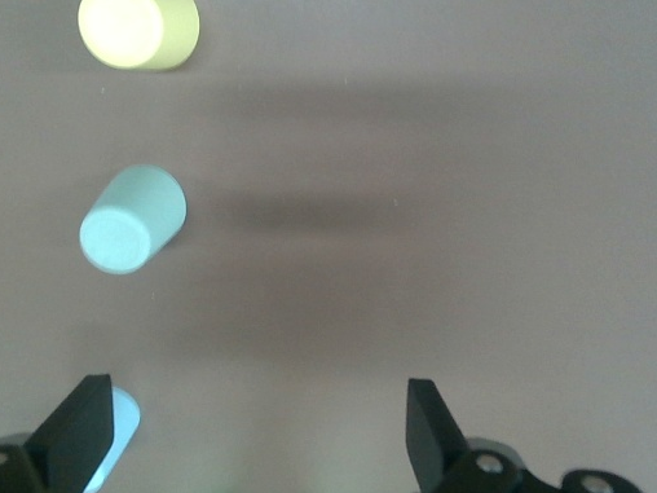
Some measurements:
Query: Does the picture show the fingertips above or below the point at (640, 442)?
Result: Above.
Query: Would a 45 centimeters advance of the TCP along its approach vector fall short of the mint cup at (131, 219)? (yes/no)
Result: No.
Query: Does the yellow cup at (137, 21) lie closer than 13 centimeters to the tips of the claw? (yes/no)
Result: No.
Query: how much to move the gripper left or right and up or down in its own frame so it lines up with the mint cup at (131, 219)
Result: 11.4 centimeters left, then 2.6 centimeters up.
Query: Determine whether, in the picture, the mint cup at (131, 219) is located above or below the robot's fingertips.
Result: Above.
